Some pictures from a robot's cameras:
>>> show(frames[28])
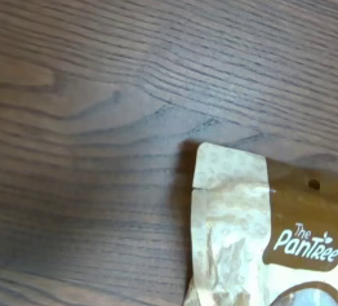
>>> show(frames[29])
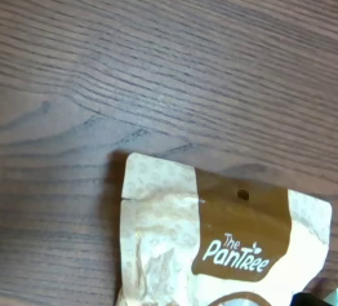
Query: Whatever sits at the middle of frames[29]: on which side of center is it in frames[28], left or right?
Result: Right
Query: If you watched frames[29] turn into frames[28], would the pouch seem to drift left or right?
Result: Right
